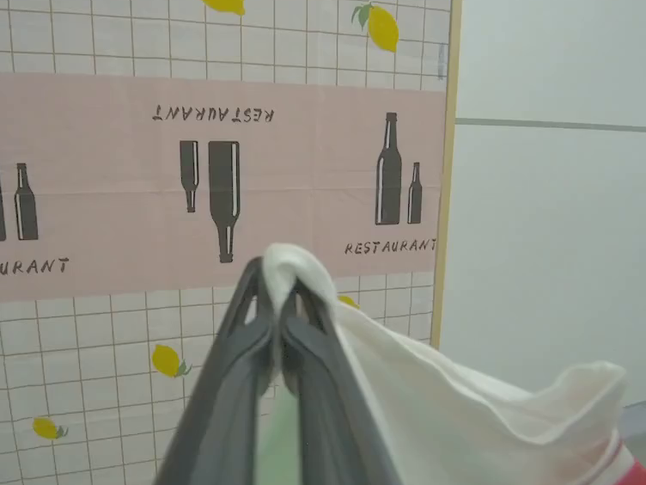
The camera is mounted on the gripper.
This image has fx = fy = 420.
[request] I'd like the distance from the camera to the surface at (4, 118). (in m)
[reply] 0.485 metres
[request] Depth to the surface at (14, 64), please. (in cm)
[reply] 47.9 centimetres
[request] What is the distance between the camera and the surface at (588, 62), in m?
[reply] 1.086 metres
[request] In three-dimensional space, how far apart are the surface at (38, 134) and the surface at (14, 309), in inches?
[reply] 9.7 inches
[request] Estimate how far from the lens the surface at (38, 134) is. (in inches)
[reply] 19.9 inches
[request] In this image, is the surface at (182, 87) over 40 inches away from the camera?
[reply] No
